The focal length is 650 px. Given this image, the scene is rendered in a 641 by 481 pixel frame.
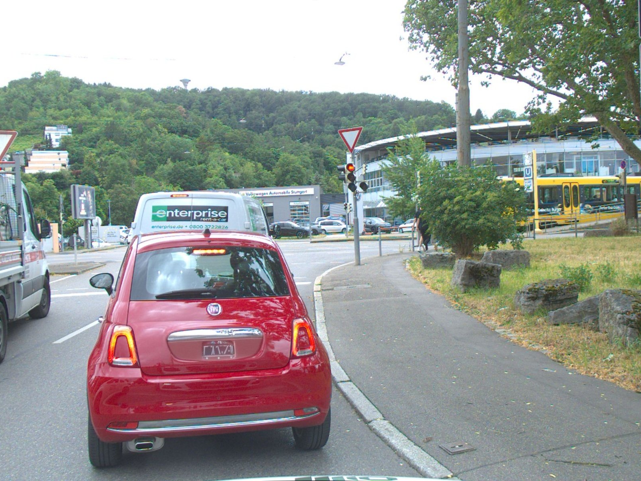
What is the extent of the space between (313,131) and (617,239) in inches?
845

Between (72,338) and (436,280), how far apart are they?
7.41 meters

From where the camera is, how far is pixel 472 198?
59.3 ft

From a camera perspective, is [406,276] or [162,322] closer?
[162,322]

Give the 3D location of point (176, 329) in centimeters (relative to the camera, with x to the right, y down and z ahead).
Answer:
(-89, 53, 400)

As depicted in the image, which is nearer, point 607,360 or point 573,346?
point 607,360

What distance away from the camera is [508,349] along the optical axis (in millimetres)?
7278

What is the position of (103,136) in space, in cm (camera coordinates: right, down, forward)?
(-1229, -562, 3646)

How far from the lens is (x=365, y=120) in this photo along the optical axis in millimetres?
19673

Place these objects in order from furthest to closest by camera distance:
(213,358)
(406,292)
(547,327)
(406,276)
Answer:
1. (406,276)
2. (406,292)
3. (547,327)
4. (213,358)

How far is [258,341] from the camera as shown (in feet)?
13.4

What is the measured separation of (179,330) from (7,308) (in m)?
4.63

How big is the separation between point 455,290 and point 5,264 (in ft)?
23.5

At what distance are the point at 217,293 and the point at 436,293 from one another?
22.0ft

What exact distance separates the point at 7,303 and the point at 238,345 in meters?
4.97

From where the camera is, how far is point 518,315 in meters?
9.04

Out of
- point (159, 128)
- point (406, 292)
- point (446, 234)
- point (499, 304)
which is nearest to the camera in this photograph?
point (499, 304)

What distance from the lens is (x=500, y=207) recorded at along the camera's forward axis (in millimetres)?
17856

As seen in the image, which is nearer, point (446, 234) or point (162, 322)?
point (162, 322)

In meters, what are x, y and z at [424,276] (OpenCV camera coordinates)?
(2.33, 0.78, 14.56)

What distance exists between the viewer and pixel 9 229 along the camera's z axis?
331 inches

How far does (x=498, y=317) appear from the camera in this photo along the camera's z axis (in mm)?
9170

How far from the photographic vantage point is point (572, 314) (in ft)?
26.9
